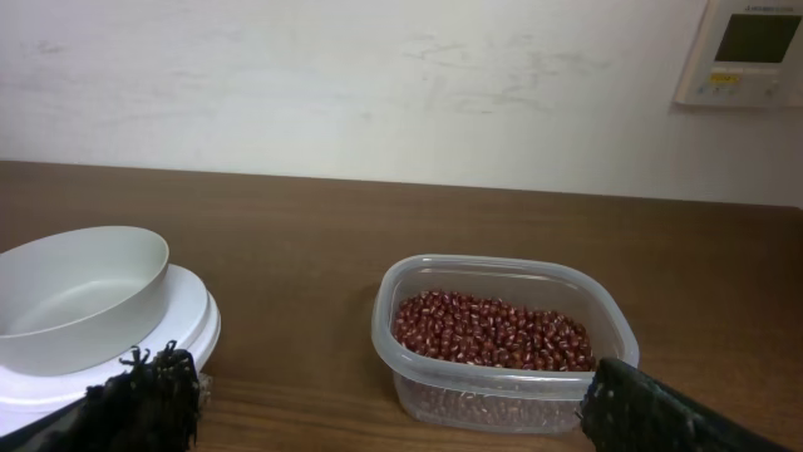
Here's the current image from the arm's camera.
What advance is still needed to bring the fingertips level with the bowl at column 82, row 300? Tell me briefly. Close to 18.1 centimetres.
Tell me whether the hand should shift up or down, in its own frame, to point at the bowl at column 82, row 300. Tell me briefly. It's down in the gripper's frame.
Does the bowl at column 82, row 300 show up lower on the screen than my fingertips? No.
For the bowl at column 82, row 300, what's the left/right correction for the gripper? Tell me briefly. About 24.1 centimetres left, I think.
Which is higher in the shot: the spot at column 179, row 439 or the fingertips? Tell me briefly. In the shot, the fingertips appear higher than the spot at column 179, row 439.
